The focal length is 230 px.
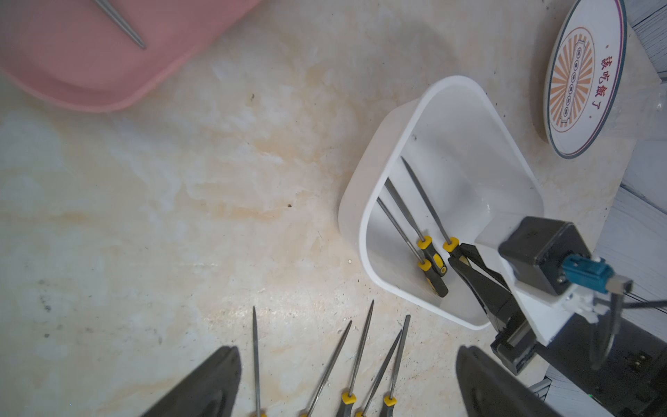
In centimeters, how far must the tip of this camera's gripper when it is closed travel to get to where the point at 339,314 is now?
16.2

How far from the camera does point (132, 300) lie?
164 mm

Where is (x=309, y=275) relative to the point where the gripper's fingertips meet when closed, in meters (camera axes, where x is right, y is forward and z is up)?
(-0.028, 0.128, -0.002)

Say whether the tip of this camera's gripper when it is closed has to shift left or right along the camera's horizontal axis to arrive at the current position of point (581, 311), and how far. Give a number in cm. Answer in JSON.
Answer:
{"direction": "right", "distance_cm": 14.9}

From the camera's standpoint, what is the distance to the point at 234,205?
0.18 meters

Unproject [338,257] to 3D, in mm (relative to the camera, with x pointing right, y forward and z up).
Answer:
(-1, 233, -38)

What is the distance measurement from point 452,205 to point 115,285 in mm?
317

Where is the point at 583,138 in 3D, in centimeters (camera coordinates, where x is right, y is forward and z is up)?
(38.1, 36.2, 11.6)

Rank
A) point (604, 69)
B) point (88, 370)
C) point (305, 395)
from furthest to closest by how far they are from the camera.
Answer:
point (604, 69)
point (305, 395)
point (88, 370)

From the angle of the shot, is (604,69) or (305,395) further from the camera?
(604,69)

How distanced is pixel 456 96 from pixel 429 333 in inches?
11.32

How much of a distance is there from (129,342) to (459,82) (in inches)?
11.63

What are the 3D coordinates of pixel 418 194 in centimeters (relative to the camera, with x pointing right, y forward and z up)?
(8.6, 25.3, 2.3)

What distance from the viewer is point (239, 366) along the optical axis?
9.7cm

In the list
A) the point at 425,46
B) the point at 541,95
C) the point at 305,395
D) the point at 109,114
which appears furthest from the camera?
the point at 541,95

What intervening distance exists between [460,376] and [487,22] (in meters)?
0.32

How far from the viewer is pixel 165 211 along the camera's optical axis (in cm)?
16.1

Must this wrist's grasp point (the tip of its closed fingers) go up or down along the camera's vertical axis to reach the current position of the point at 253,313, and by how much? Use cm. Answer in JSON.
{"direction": "down", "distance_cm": 2.9}

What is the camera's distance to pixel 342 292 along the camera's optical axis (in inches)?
9.67

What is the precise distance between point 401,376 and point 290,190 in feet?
0.97

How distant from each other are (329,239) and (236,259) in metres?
0.08

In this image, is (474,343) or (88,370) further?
(474,343)

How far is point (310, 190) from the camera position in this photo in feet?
0.67

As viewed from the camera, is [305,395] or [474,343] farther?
[474,343]

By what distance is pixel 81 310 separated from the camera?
153mm

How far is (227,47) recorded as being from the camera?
15.4 cm

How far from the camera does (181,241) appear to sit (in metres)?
0.17
